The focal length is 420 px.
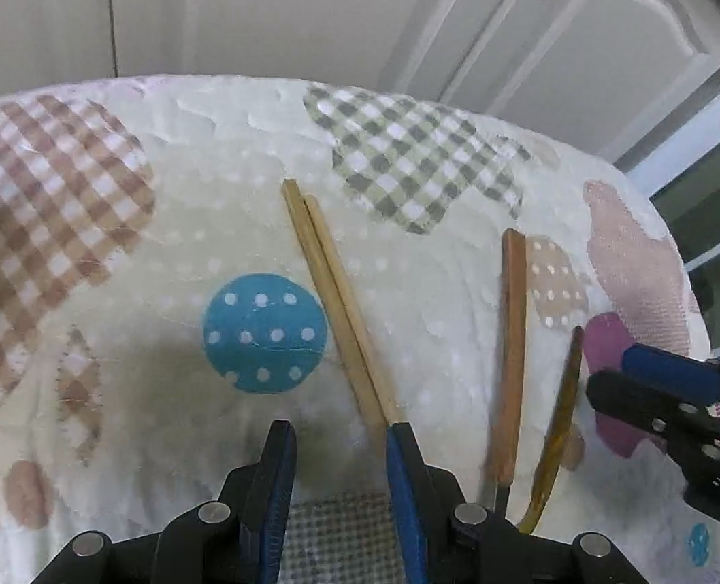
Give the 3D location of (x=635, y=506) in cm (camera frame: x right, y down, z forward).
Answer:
(13.9, 10.0, 15.4)

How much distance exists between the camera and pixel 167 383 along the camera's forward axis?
0.387ft

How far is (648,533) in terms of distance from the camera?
0.149 meters

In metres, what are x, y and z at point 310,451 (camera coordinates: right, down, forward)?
(-0.015, 0.050, 0.123)

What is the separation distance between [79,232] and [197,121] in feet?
0.231

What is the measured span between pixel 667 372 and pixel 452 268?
11.3cm

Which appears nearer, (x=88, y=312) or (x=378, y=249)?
(x=88, y=312)

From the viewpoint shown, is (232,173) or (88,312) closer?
(88,312)

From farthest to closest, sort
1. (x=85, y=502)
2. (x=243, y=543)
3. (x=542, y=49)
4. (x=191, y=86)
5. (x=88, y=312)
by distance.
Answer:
(x=542, y=49) > (x=191, y=86) > (x=88, y=312) > (x=85, y=502) > (x=243, y=543)

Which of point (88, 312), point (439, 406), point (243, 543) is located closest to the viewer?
point (243, 543)

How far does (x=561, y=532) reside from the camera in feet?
0.449

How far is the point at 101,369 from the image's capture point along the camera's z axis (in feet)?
0.368

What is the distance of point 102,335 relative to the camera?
117 millimetres

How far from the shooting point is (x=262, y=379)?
0.128 metres

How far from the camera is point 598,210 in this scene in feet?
0.760

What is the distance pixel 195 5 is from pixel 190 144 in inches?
13.67

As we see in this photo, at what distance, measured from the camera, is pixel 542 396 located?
0.527 feet

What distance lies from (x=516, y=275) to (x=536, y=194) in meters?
0.062

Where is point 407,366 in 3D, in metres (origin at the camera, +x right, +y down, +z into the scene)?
(0.017, 0.026, 0.146)

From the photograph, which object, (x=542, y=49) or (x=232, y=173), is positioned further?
(x=542, y=49)

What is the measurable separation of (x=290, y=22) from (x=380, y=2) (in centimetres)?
10.5

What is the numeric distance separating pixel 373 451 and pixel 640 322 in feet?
0.593

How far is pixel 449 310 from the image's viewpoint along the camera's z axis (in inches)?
6.40
